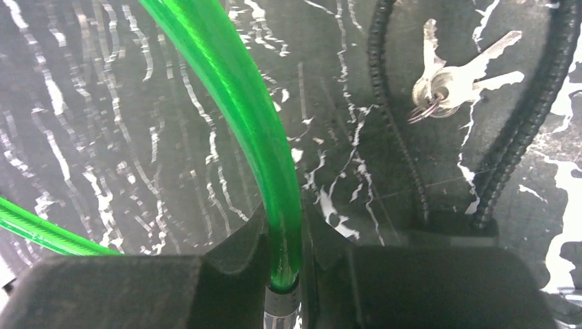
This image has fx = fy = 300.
Find the distance between the spot at [71, 67] and the camera. Report lengths in centimetres. Just the number.
Answer: 20.3
Find the distance between the spot at [182, 147] and the camera. Report lengths in centimetres. Just the number.
Answer: 19.0
Find the distance between the spot at [521, 123] and the camera. Report lengths in centimetres. Just the number.
Answer: 10.6
Find the distance between the spot at [114, 126] and the camera. Report lengths in centimetres. Just the number.
Answer: 21.1
Find the distance between the spot at [436, 219] and the camera. Report lengths in centimetres. Just the number.
Answer: 12.8
Find the distance between the spot at [447, 140] and the camera. Report lengths in centimetres. Just the number.
Answer: 12.0
